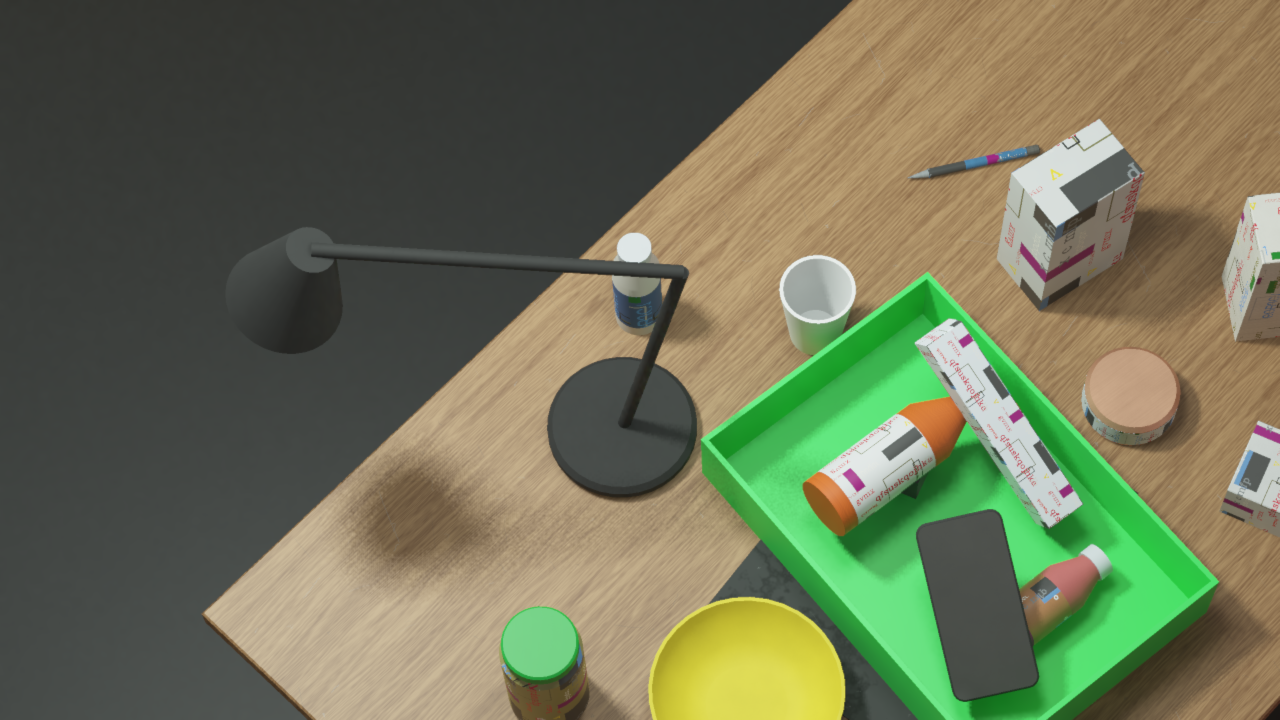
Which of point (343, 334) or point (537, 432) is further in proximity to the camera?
point (343, 334)

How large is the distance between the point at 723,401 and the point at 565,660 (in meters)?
0.350

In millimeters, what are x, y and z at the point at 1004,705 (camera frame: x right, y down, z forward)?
(314, 298, 2515)

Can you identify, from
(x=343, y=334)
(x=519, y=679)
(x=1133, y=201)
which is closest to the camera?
(x=519, y=679)

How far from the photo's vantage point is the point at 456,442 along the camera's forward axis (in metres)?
2.640

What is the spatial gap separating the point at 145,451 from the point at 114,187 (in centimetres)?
36.8

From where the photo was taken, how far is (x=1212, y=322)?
2.666 metres

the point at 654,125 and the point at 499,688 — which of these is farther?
the point at 654,125

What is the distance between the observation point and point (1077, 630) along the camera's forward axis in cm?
254.1

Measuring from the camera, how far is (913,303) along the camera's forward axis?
263.7 centimetres

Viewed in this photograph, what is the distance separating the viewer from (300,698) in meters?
2.541

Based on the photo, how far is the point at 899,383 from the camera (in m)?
2.647

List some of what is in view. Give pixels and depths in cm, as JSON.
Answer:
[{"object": "bottle", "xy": [636, 292], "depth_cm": 259.9}]

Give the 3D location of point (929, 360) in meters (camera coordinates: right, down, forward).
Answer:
(0.251, 0.000, 2.528)

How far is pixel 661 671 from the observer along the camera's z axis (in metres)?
2.503

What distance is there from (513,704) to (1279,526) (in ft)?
2.255

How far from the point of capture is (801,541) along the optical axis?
2585mm

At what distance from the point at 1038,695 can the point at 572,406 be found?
0.488 meters
